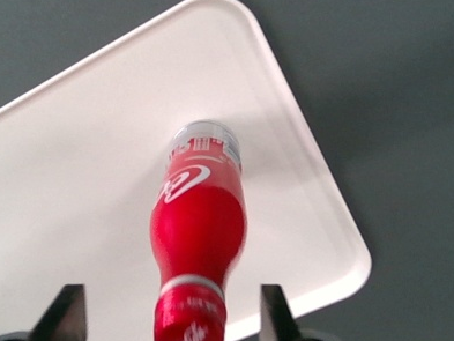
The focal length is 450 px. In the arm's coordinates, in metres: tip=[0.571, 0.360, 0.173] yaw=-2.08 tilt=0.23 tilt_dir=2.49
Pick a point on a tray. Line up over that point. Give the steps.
Tray: at (31, 202)
Spot straight below the gripper: (166, 303)
Error right in the image: about -0.121 m
Error up in the image: about -0.047 m (measured in the arm's xy plane; from this camera angle, the point appears above the landing spot)
Image right, in the arm's axes = (cos(yaw), sin(yaw)) = (cos(-2.08), sin(-2.08)) = (-0.487, -0.873)
Image up, in the arm's axes = (-sin(yaw), cos(yaw)) = (0.873, -0.487)
Move = error right * image right + error up * image up = -0.121 * (-0.487, -0.873) + (-0.047) * (0.873, -0.487) = (0.018, 0.129) m
Goal = tip + move = (0.571, 0.360) + (0.018, 0.129) = (0.589, 0.489) m
Distance to move = sqrt(0.018^2 + 0.129^2) = 0.130 m
Lined up already (within 0.02 m)? 0.130 >= 0.02, so no
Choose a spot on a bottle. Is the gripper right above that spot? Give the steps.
Bottle: at (198, 216)
Spot straight below the gripper: (166, 303)
Error right in the image: about 0.011 m
Error up in the image: about 0.014 m
Image right, in the arm's axes = (cos(yaw), sin(yaw)) = (cos(-2.08), sin(-2.08)) = (-0.487, -0.873)
Image up, in the arm's axes = (-sin(yaw), cos(yaw)) = (0.873, -0.487)
Move = error right * image right + error up * image up = 0.011 * (-0.487, -0.873) + 0.014 * (0.873, -0.487) = (0.007, -0.016) m
Goal = tip + move = (0.571, 0.360) + (0.007, -0.016) = (0.578, 0.344) m
Distance to move = sqrt(0.007^2 + (-0.016)^2) = 0.017 m
Lined up (within 0.02 m)? 0.017 < 0.02, so yes
